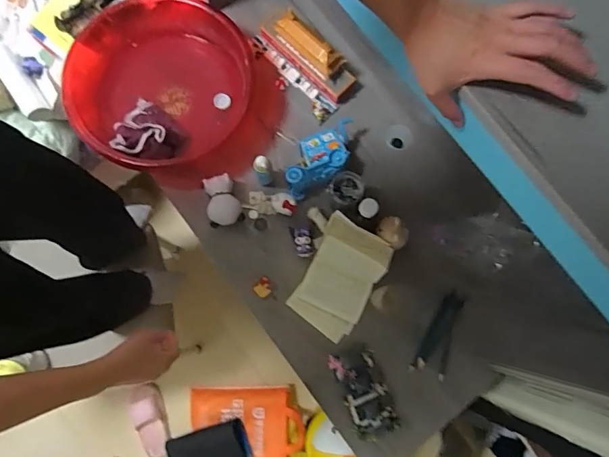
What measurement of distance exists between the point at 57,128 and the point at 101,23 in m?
0.303

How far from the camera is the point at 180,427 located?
1457mm

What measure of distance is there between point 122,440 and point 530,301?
1.369m

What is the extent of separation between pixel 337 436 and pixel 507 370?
1.897 feet

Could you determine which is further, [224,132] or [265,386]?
[265,386]

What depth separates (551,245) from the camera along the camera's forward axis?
0.437 meters

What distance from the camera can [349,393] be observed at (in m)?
0.802

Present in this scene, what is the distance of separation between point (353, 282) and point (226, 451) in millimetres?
932

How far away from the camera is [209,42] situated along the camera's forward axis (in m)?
0.896

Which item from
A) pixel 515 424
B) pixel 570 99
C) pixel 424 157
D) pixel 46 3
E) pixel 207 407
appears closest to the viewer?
pixel 570 99

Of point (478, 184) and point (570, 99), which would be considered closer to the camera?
point (570, 99)

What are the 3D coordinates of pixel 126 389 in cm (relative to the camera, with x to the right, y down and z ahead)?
(-59.8, 54.0, 146.8)

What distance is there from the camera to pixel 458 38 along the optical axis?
1.167 ft

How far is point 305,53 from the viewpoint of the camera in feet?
2.831

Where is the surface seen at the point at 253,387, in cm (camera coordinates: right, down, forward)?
(-17.1, 53.8, 146.6)

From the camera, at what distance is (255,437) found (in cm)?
139.9

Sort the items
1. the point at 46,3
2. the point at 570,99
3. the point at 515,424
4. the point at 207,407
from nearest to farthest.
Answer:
1. the point at 570,99
2. the point at 515,424
3. the point at 46,3
4. the point at 207,407

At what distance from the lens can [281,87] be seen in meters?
0.917

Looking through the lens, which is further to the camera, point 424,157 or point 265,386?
point 265,386

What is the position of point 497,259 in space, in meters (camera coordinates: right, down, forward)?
(0.353, 0.057, 0.773)

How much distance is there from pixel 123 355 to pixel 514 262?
0.644m

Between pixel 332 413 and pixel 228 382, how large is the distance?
76.9 cm

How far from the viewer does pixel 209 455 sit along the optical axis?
56.48 inches
